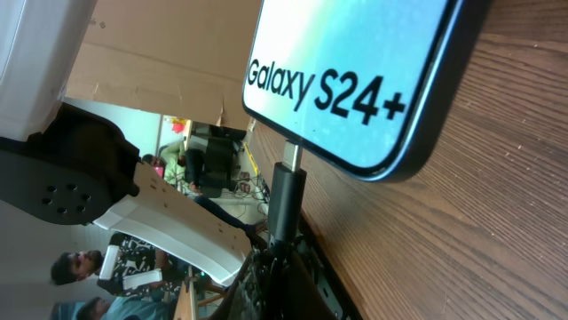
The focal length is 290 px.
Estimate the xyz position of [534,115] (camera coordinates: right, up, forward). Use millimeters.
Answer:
(213, 37, 240)

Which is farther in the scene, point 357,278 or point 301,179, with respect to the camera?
point 357,278

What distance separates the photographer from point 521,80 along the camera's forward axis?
252mm

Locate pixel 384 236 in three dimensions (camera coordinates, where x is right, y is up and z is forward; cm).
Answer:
(13.2, -9.9, 36.8)

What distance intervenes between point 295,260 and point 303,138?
1.40 inches

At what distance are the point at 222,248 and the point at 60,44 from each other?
25.4cm

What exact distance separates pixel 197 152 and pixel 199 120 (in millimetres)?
2137

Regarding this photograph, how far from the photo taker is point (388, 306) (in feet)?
1.14

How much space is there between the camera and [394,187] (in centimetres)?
36.5

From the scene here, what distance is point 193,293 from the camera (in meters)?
1.34

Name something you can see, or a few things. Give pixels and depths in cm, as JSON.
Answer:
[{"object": "charger connector", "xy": [286, 200], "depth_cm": 8.8}]

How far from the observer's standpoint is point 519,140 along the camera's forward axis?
0.813ft

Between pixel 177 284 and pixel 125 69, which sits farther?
pixel 177 284

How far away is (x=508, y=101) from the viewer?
25.9cm

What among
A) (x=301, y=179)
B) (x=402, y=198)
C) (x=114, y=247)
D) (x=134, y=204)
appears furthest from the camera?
(x=114, y=247)

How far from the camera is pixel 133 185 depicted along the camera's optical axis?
0.855 feet

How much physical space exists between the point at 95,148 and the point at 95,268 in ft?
5.00

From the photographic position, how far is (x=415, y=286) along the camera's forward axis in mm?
318
